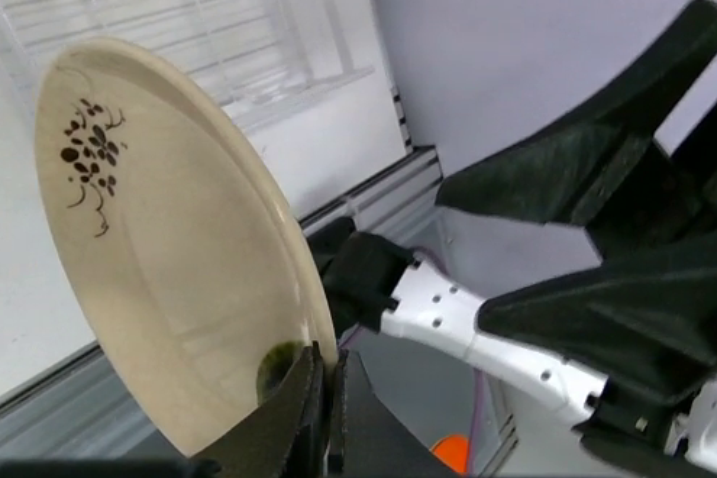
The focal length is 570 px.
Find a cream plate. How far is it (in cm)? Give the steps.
Pixel: (183, 251)
Edge pixels: (58, 56), (257, 375)
Span in the image = sqrt((257 - 58)^2 + (375 - 56)^2) = 376 px
True span: about 11.0 cm
Distance = focal length * true span / span in the image = 570 * 11.0 / 376 = 16.7 cm
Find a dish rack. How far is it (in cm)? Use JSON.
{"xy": [241, 12], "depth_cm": 54.2}
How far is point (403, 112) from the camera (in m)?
0.781
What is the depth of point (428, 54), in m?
0.711
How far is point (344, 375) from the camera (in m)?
0.118
